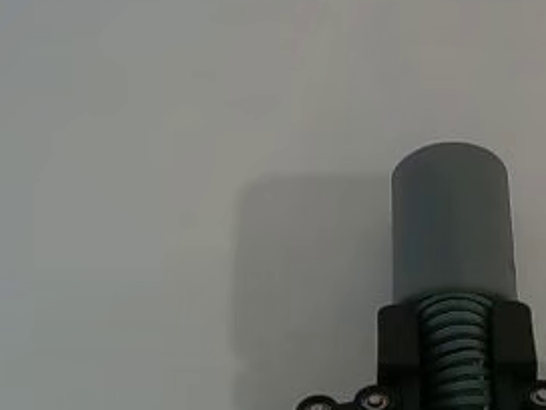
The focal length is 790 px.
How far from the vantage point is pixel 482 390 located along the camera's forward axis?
0.495 ft

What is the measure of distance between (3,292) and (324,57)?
0.10 m

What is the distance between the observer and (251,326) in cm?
18.4

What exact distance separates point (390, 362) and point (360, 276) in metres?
0.03

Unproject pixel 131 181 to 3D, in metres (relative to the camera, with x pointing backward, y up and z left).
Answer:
(-0.210, 0.006, 0.035)

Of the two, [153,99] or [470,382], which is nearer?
[470,382]

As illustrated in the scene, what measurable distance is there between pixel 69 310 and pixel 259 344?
4.6 centimetres

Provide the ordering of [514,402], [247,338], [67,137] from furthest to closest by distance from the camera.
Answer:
[67,137] → [247,338] → [514,402]

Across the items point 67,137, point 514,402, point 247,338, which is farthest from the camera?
point 67,137

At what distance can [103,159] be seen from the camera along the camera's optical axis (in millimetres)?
214

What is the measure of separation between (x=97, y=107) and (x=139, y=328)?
0.216 ft

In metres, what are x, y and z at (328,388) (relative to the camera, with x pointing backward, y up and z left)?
(-0.173, -0.040, -0.012)

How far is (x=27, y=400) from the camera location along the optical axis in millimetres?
186

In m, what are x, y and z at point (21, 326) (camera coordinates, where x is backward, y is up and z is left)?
(-0.195, -0.028, 0.057)

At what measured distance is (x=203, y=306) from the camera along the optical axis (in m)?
0.19

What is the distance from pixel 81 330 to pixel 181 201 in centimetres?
3.8

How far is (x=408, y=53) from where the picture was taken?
214 millimetres

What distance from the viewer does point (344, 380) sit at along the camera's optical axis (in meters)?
0.17

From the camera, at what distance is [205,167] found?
207 mm

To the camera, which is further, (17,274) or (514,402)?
(17,274)

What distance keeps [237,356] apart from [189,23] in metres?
0.10

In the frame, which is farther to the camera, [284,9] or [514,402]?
[284,9]

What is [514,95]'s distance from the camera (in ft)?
0.66
